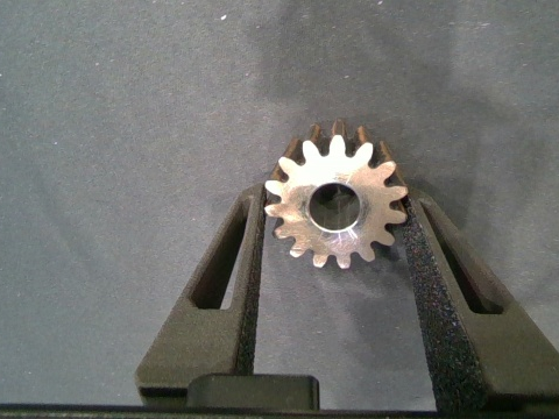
Compute the depth of the smaller gear at 334,208 in camera coordinates. Reply in plain English.
Roughly 4.7 in.
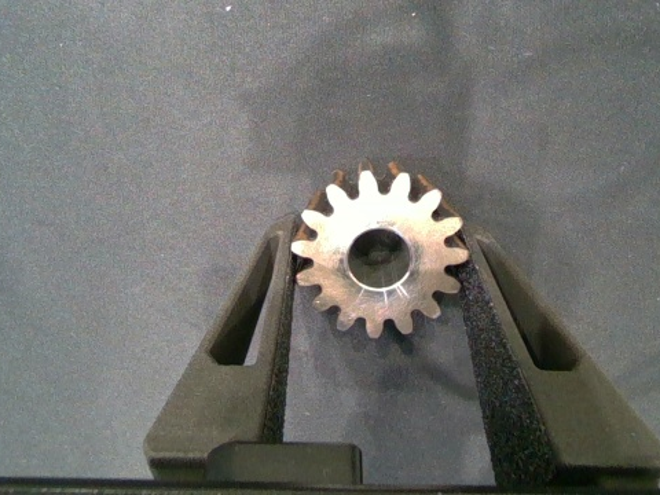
Compute the depth of the smaller gear at 377,261 in camera coordinates. Reply in plain English.
Roughly 4.7 in.
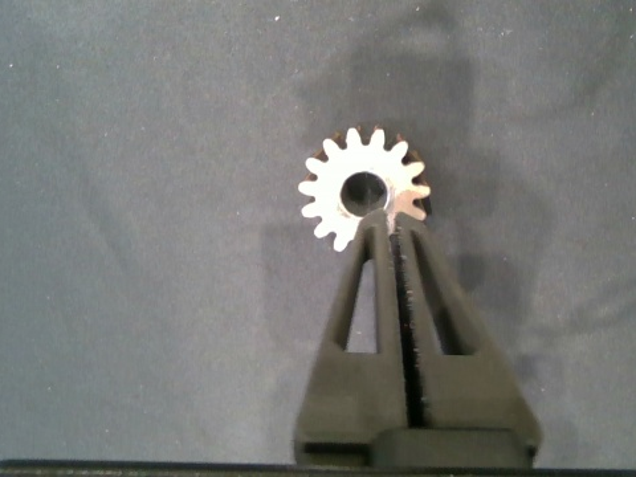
Compute the depth of point 445,221 in camera coordinates. Reply in plain English.
Roughly 6.5 in.
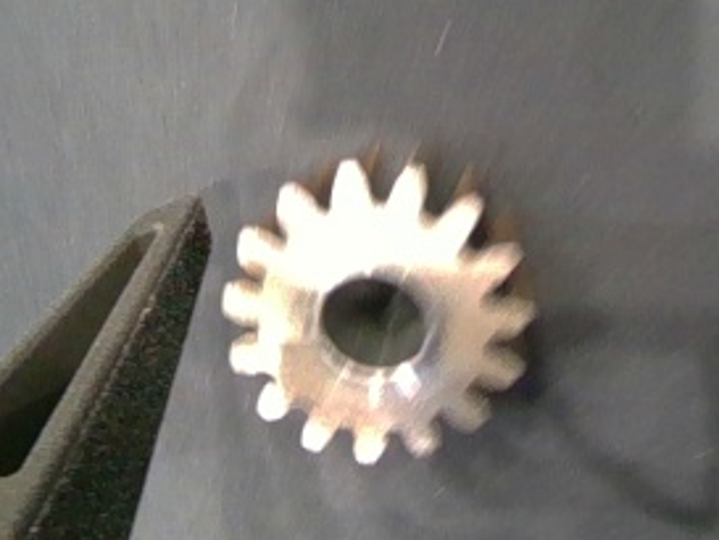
Compute the depth of point 427,156 in camera coordinates. Reply in plain English.
Roughly 5.4 in.
